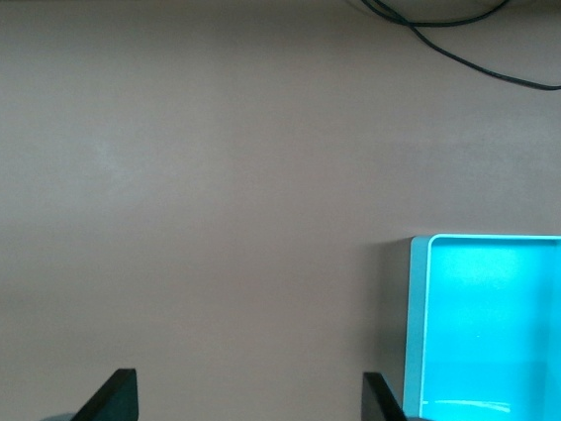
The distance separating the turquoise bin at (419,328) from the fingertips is 41.7 centimetres.
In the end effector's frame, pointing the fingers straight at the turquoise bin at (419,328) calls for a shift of 20.6 centimetres right and 10.3 centimetres down.
